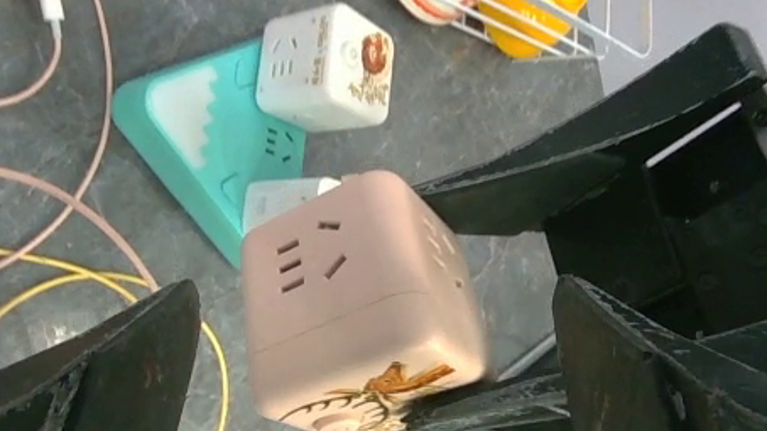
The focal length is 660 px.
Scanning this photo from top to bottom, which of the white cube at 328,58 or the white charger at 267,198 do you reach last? the white charger
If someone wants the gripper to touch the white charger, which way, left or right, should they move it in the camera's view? left
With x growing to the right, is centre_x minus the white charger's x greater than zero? yes
